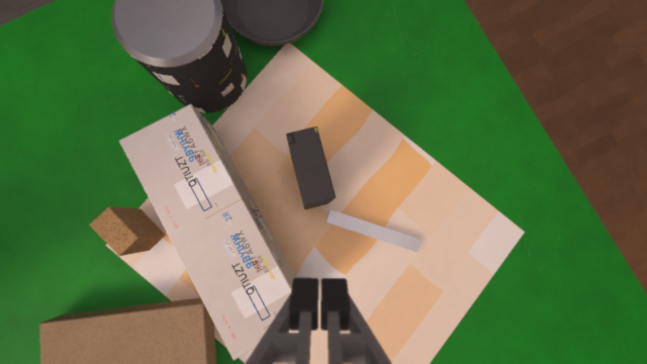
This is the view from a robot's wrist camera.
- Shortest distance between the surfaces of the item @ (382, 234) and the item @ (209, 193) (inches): 1.9
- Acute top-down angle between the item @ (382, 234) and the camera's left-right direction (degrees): 18
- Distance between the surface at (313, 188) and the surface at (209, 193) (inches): 3.1
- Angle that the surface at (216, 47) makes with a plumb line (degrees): 1
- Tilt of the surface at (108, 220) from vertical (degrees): 90
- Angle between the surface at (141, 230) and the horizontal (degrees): 90
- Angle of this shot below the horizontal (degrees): 83
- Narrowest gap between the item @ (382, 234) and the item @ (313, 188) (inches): 0.2
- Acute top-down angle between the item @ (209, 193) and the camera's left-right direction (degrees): 61
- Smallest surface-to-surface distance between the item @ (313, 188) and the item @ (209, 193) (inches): 1.5
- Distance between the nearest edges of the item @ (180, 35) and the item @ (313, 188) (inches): 3.0
